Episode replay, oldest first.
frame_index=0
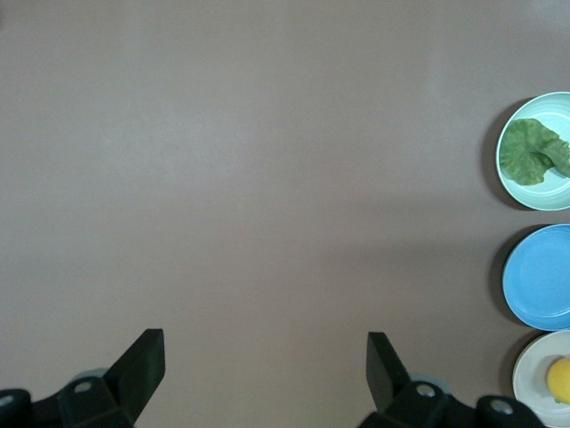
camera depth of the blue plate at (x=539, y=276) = 63cm
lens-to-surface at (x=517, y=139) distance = 59cm
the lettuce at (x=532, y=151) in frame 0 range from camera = 59cm
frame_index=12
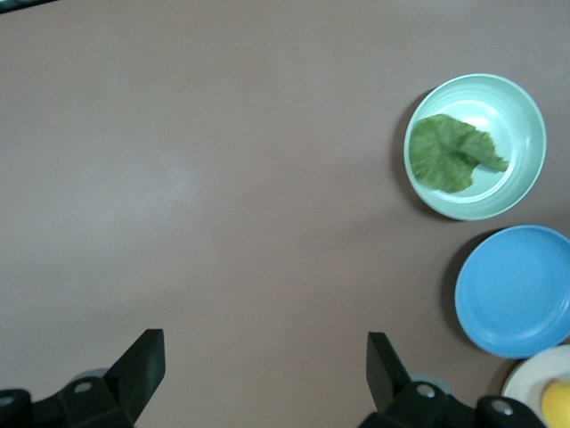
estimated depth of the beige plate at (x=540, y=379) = 53cm
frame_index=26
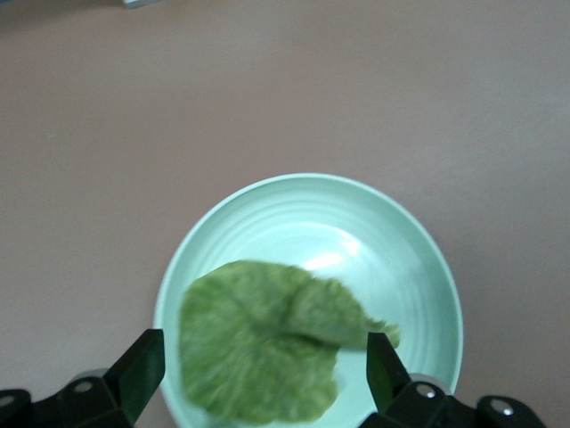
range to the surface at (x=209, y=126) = 27cm
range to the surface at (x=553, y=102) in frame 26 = 32cm
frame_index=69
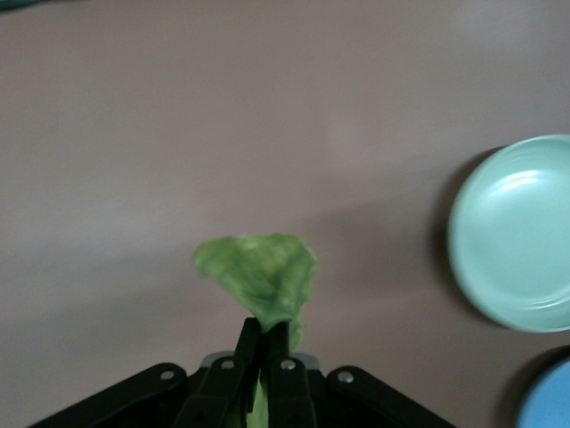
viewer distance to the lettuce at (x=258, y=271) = 16cm
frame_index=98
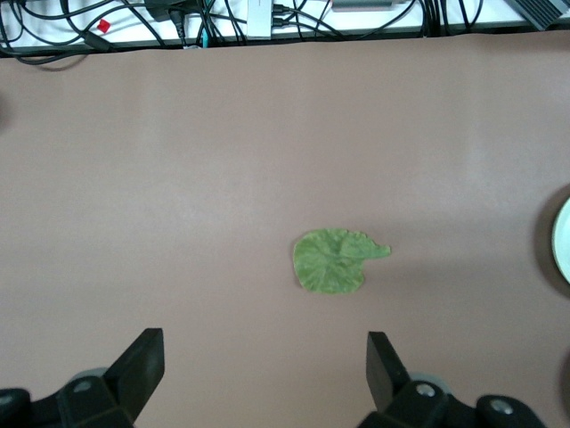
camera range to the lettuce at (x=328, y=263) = 54cm
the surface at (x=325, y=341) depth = 54cm
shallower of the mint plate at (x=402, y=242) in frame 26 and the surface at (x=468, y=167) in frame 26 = the mint plate at (x=402, y=242) in frame 26
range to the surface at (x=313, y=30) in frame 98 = 55cm
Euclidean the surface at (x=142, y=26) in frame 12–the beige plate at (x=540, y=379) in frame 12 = 78cm
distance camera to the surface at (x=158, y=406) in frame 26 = 22cm
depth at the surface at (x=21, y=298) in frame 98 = 56cm
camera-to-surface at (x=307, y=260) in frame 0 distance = 64cm
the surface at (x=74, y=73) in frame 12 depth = 48cm
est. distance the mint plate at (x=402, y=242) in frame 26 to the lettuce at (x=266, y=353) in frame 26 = 12cm
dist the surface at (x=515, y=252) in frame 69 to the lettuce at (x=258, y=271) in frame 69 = 33cm
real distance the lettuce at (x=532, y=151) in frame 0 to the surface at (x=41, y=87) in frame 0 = 86cm
